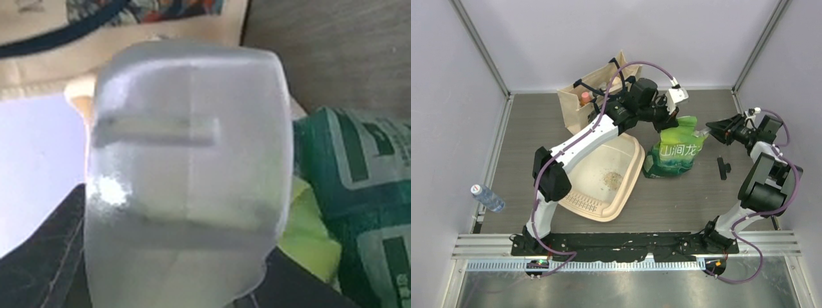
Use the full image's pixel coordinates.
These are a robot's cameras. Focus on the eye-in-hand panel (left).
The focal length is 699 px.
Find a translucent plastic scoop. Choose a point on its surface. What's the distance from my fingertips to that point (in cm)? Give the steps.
Where the fingertips would meet: pixel (158, 201), depth: about 14.9 cm
Translucent plastic scoop: pixel (184, 172), depth: about 8.8 cm
Ahead = object depth - fingertip depth = 8.8 - 14.9 = -6.1 cm
Right of the fingertips: about 0.4 cm
Down from the fingertips: about -1.1 cm
Distance = sqrt(ahead^2 + right^2 + down^2) = sqrt((-6.1)^2 + 0.4^2 + (-1.1)^2) = 6.2 cm
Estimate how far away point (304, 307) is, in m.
0.08
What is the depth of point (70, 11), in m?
0.58
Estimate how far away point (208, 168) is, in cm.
8.8
